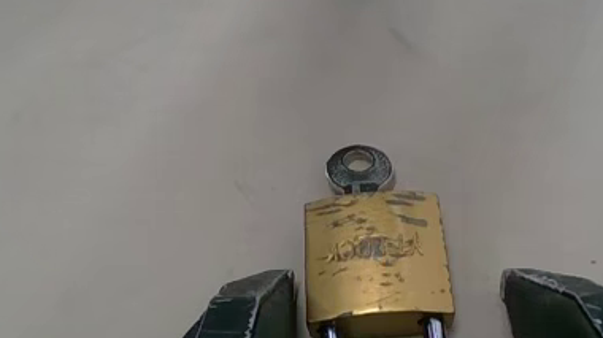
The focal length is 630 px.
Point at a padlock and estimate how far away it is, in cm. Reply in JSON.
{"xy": [376, 259], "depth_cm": 10.3}
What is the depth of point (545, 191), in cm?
12.1
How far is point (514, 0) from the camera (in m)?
0.148
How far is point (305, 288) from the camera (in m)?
0.112
